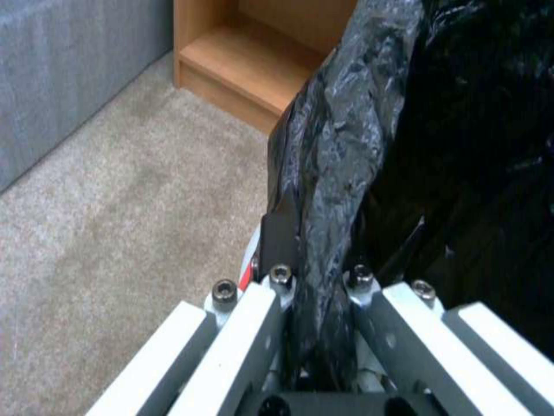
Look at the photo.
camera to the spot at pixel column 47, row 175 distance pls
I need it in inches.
17.4 inches
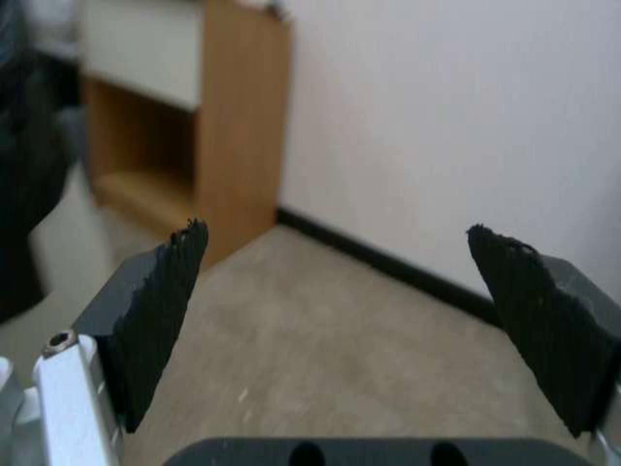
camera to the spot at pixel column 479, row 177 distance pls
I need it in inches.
27.9 inches
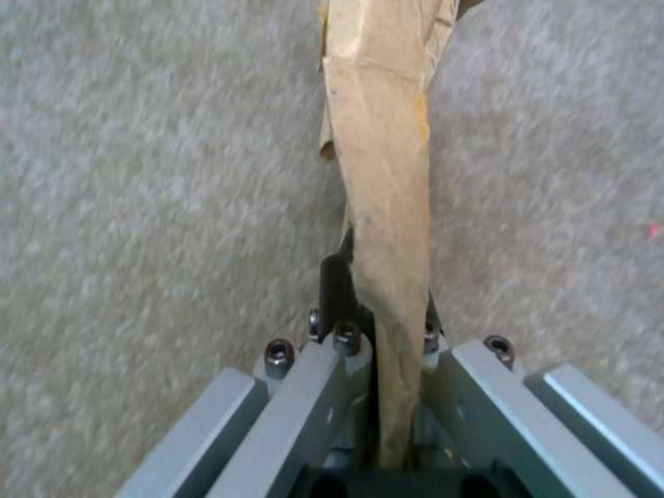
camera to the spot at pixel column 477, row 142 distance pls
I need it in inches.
7.2 inches
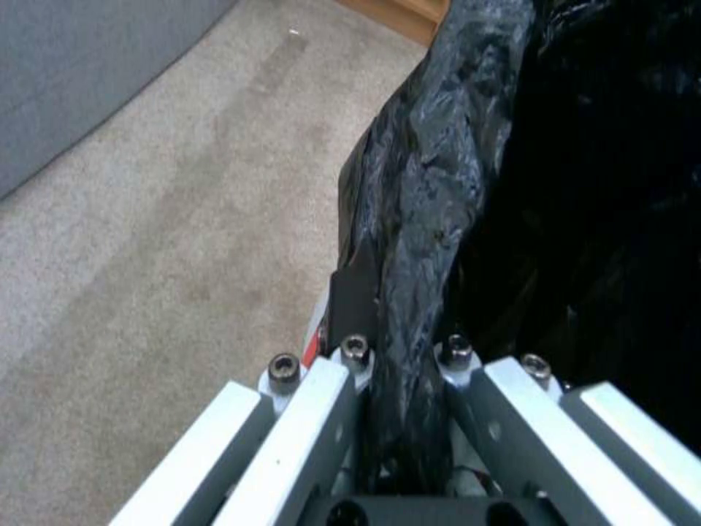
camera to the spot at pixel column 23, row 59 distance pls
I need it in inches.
15.5 inches
